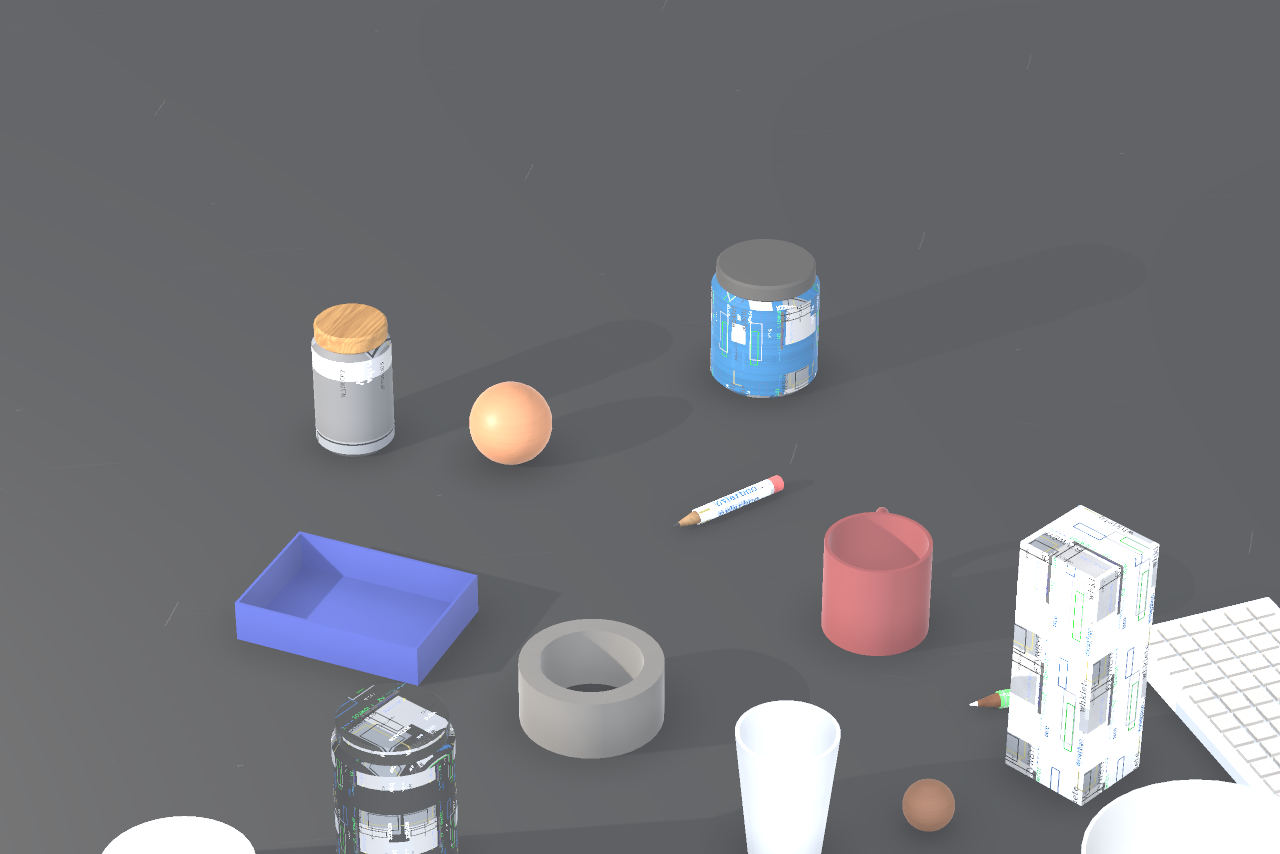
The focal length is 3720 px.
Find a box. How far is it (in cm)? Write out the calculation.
Location: (1081, 653)
Edges: (1066, 797), (1092, 511)
Apparent span = √((1092 - 1066)² + (797 - 511)²) = 287 px
Physical span ≈ 20.7 cm
Depth = focal length · physical span / apparent span = 3720 · 20.7 / 287 = 268.3 cm
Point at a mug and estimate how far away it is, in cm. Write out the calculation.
Location: (876, 583)
Edges: (873, 655), (880, 507)
Apparent span = √((880 - 873)² + (655 - 507)²) = 148 px
Physical span ≈ 11.4 cm
Depth = focal length · physical span / apparent span = 3720 · 11.4 / 148 = 286.5 cm
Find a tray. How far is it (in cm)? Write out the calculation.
Location: (357, 607)
Edges: (254, 582), (459, 633)
Apparent span = √((459 - 254)² + (633 - 582)²) = 211 px
Physical span ≈ 16.3 cm
Depth = focal length · physical span / apparent span = 3720 · 16.3 / 211 = 287.4 cm
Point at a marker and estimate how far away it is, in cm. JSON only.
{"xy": [733, 501], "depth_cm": 293.5}
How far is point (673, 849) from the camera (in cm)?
258.3
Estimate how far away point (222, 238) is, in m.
3.312
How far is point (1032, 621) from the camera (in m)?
2.586
